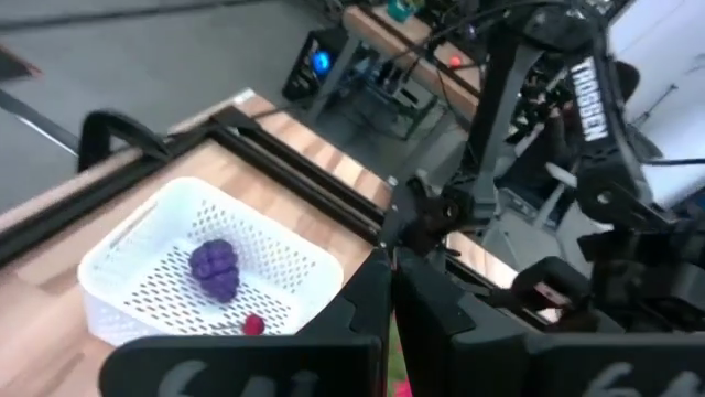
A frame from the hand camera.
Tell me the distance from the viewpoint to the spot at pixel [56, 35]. 69.3 in
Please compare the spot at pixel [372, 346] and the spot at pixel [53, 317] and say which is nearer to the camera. The spot at pixel [372, 346]
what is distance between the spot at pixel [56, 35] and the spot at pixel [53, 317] 83.9 in
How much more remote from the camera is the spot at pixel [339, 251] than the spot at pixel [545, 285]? 8.0 in
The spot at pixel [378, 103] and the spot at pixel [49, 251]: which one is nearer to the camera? The spot at pixel [49, 251]
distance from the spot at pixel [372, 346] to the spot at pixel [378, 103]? 118.1 in
